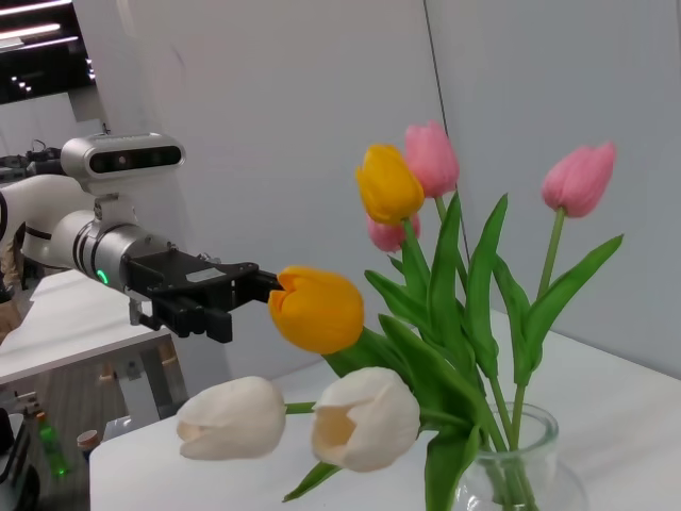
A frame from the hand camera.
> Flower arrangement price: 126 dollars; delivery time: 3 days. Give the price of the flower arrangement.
The flower arrangement costs 126 dollars.
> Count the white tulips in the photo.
There are two white tulips.
> which is nearer, the vase located at (527, 473) or the spot at pixel (514, 200)
the vase located at (527, 473)
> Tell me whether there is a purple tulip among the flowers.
No, there is no purple tulip among the flowers.
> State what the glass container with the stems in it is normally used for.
It is a vase, normally used for holding and displaying flowers.
> Give the depth of the spot at pixel (644, 223) relative to the camera. [meters] A rough figure will do.
0.66 meters
